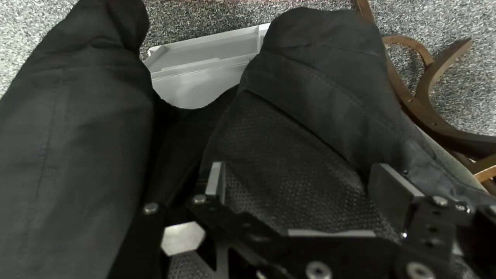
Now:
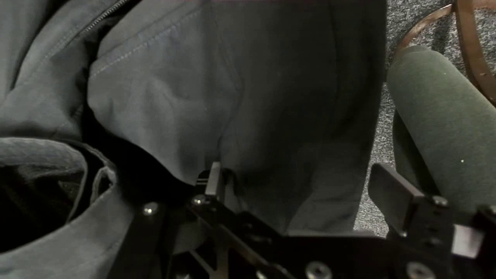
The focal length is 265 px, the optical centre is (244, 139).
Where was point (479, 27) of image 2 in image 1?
[389, 54]
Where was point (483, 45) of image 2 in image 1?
[395, 66]
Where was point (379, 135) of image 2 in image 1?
hidden
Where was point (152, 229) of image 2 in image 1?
on the gripper
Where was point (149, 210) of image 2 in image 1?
on the gripper
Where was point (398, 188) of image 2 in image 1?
on the gripper
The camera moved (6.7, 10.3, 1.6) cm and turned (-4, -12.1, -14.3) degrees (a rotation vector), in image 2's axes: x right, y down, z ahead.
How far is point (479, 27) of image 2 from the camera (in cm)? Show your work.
In image 1: (389, 54)
Lens distortion: small
Corrected for the turn = (389, 54) rotated by (4, 12.1, 14.3) degrees = (501, 71)
Shift in y = 71 − 27 = 44 px
Pixels from centre = 71 − 139 = -68 px
Depth = (focal length × move down − pixels from centre × move ahead) / shift = (265 × 10.3 − (-68) × 1.6) / 44 = (2729.5 − (-108.8)) / 44 = 2838.3 / 44 = 64.5 cm
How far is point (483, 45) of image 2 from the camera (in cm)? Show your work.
In image 1: (395, 66)
Lens distortion: small
Corrected for the turn = (395, 66) rotated by (4, 12.1, 14.3) degrees = (504, 87)
Shift in y = 87 − 45 = 42 px
Pixels from centre = 87 − 139 = -52 px
Depth = (focal length × move down − pixels from centre × move ahead) / shift = (265 × 10.3 − (-52) × 1.6) / 42 = (2729.5 − (-83.2)) / 42 = 2812.7 / 42 = 67.0 cm
